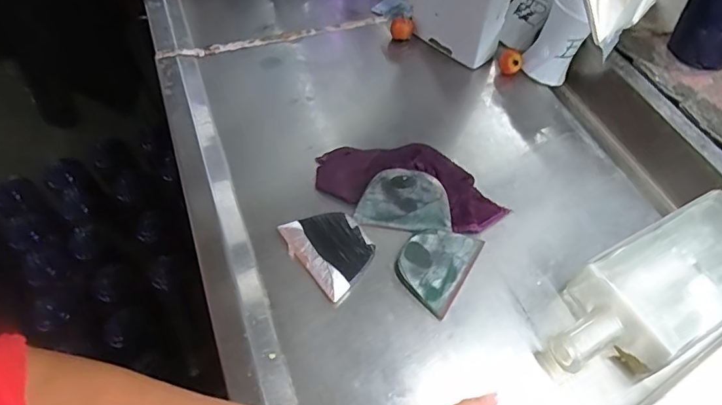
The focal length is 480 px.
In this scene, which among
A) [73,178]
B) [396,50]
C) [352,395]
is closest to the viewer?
[352,395]

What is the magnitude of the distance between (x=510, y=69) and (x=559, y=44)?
0.190 feet

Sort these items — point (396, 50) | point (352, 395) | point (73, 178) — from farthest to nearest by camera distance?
point (73, 178) > point (396, 50) > point (352, 395)

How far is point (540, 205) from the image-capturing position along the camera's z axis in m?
0.457

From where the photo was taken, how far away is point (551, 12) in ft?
1.747

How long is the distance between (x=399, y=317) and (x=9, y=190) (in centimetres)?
102.9

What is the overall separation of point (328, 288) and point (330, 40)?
350 millimetres

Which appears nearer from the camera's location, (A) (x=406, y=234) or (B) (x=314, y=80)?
(A) (x=406, y=234)

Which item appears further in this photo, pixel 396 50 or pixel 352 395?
pixel 396 50

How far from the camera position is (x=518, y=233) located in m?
0.436

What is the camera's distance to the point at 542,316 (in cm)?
38.8

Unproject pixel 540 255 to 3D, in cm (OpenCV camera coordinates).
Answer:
(16.2, 4.8, 42.4)

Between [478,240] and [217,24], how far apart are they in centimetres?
49.7

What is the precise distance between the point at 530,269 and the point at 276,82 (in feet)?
1.132

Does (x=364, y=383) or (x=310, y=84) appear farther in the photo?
(x=310, y=84)

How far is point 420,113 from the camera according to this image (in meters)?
0.556

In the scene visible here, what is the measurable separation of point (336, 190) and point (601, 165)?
281 mm

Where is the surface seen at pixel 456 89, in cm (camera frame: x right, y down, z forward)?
(11.5, -13.4, 56.7)

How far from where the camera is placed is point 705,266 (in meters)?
0.357

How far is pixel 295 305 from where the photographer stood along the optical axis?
39.2 cm

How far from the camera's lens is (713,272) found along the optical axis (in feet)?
1.164

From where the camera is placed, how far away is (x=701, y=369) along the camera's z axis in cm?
32.3

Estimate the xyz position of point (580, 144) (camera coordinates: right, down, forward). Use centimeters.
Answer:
(24.0, -6.4, 51.2)
